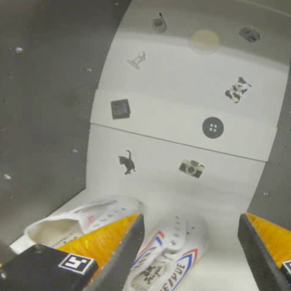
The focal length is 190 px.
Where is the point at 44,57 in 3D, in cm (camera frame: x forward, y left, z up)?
(21.8, 15.3, 13.6)

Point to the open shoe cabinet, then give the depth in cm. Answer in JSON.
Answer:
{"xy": [30, 102], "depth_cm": 23.0}

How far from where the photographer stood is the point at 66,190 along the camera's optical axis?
0.373 m

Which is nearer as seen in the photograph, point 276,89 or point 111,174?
point 276,89

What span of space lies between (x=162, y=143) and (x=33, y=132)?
23.7cm

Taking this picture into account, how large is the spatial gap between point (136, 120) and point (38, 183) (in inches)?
9.07

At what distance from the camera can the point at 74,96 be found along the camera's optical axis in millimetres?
325

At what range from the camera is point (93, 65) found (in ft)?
1.111

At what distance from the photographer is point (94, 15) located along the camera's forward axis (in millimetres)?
255

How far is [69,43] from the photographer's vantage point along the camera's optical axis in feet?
0.815

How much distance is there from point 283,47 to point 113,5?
1.186 ft

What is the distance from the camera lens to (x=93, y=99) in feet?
1.282

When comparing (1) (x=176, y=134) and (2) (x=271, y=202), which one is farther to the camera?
(1) (x=176, y=134)

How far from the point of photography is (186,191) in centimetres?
37.9

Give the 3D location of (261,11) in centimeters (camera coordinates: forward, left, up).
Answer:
(26.0, -22.5, 34.0)

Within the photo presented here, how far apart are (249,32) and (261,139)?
260 millimetres

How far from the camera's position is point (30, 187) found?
0.874 feet
